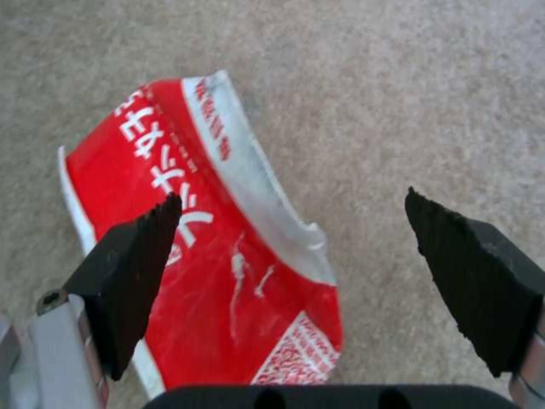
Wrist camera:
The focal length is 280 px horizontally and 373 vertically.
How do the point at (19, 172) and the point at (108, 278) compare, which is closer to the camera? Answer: the point at (108, 278)
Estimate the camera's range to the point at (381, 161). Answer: about 0.196 m
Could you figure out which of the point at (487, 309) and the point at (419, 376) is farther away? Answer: the point at (419, 376)
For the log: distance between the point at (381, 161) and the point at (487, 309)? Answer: about 0.123 m
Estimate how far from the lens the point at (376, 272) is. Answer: about 0.169 m
